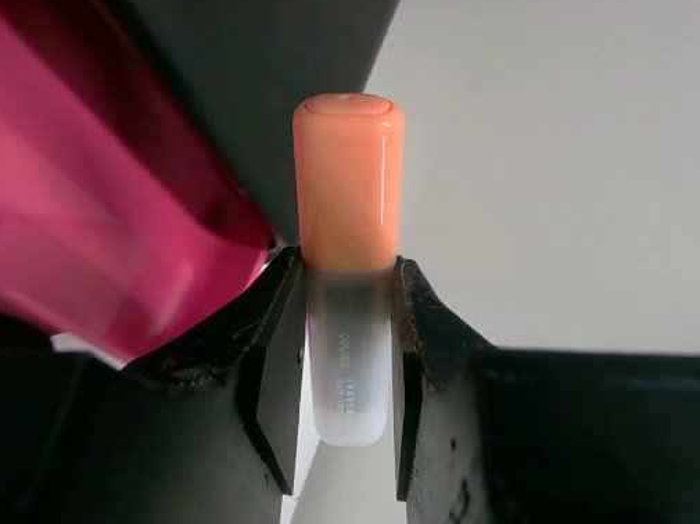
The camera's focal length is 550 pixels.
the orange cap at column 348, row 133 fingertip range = 1.9 in
